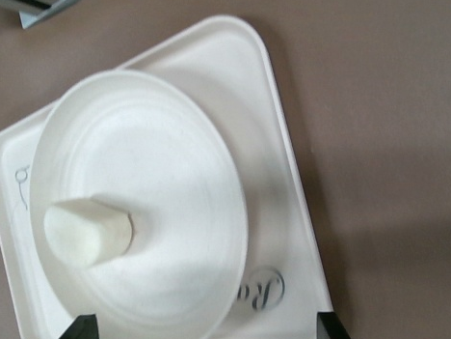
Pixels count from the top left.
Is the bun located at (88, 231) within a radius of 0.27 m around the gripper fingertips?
yes
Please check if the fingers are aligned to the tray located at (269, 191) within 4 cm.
no
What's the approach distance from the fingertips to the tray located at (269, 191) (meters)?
0.073 m ahead.
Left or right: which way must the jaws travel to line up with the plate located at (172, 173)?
My answer: left.
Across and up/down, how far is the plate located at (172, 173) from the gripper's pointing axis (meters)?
The gripper should go 0.030 m to the left and 0.055 m up.
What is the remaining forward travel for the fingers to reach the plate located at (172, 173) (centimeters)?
It's 10.7 cm.
